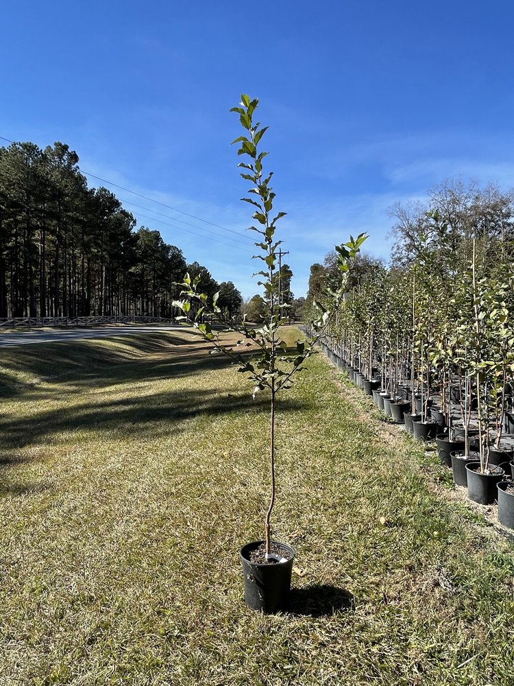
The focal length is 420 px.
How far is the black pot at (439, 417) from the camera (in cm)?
564.1
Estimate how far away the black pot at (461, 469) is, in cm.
397.5
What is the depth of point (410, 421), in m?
5.766
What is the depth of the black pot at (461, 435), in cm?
496.1
